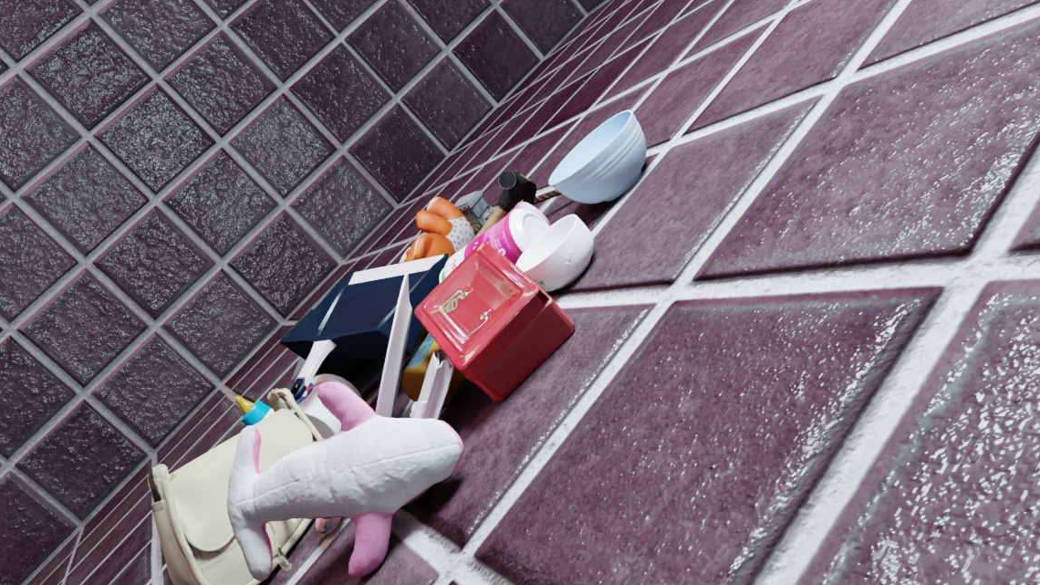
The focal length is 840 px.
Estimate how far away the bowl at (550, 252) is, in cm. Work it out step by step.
Opposite edges: (587, 226), (533, 280)
True span ≈ 9.4 cm
Apparent span = √((587 - 533)² + (280 - 226)²) = 76 px
Distance from the camera = focal length × true span / apparent span = 840 × 9.4 / 76 = 103.9 cm
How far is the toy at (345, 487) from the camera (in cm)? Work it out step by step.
Opposite edges: (230, 472), (452, 472)
True span ≈ 22.5 cm
Apparent span = 452 - 230 = 222 px
Distance from the camera = focal length × true span / apparent span = 840 × 22.5 / 222 = 85.1 cm
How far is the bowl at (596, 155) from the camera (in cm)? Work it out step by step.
Opposite edges: (560, 193), (639, 122)
True span ≈ 14.8 cm
Apparent span = √((639 - 560)² + (193 - 122)²) = 106 px
Distance from the camera = focal length × true span / apparent span = 840 × 14.8 / 106 = 117.3 cm
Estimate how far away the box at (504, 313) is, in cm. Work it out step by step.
Opposite edges: (448, 275), (537, 368)
True span ≈ 14.2 cm
Apparent span = √((537 - 448)² + (368 - 275)²) = 129 px
Distance from the camera = focal length × true span / apparent span = 840 × 14.2 / 129 = 92.5 cm
